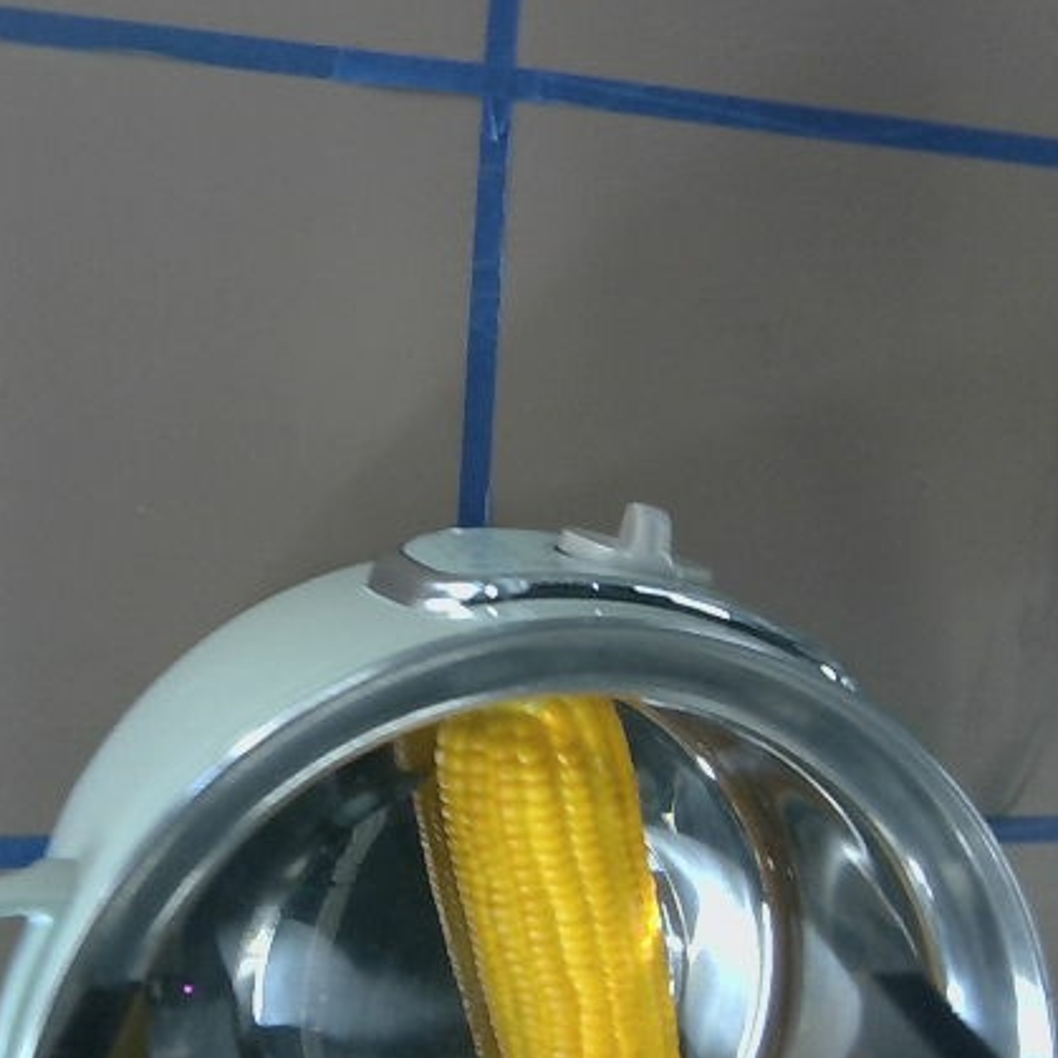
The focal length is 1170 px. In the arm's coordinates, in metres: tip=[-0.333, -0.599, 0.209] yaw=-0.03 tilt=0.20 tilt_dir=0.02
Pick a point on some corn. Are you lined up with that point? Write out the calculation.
Corn: at (529, 806)
Going straight down, the gripper lands at: (311, 706)
Gap right in the picture ≈ 0.043 m
Gap up in the picture ≈ -0.010 m
Picture right, in the arm's axes = (cos(yaw), sin(yaw)) = (cos(-0.03), sin(-0.03)) = (1.000, -0.030)
Picture up, in the arm's axes = (-sin(yaw), cos(yaw)) = (0.030, 1.000)
Move = gap right · picture right + gap up · picture up = 0.043 · (1.000, -0.030) + (-0.010) · (0.030, 1.000) = (0.043, -0.011) m
Goal = tip + move = (-0.333, -0.599) + (0.043, -0.011) = (-0.290, -0.610) m
Distance to move = √(0.043² + (-0.011)²) = 0.044 m
Lined up (within 0.02 m)? 0.044 ≥ 0.02, so no
